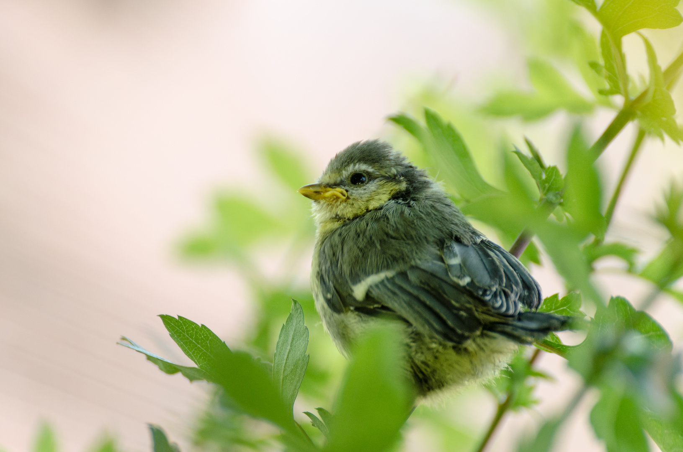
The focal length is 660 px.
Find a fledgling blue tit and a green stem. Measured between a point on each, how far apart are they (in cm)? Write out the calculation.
Fledgling blue tit: at (417, 272), depth ≈ 16.4 cm
Green stem: at (623, 175), depth ≈ 15.1 cm
Difference across the image ≈ 5.1 cm
Depth difference = 16.4 − 15.1 = 1.3 cm
Total distance = √(difference across the image² + depth difference²) = √(5.1² + 1.3²) = 5.3 cm
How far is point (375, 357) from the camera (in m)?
0.084
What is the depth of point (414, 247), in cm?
17.2
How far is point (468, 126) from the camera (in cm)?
20.8
